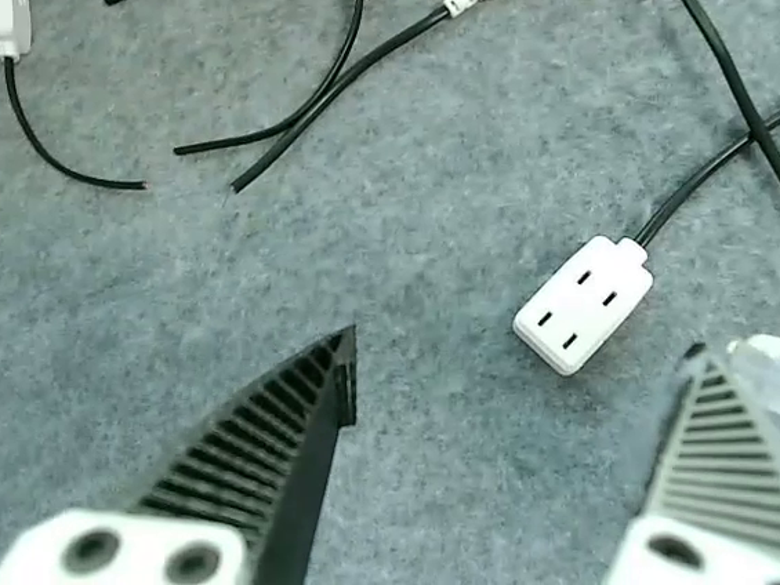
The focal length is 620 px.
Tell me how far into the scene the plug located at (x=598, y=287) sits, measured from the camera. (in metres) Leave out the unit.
0.230
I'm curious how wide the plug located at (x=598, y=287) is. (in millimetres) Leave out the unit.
29
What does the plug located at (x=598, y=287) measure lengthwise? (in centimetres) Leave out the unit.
5.6
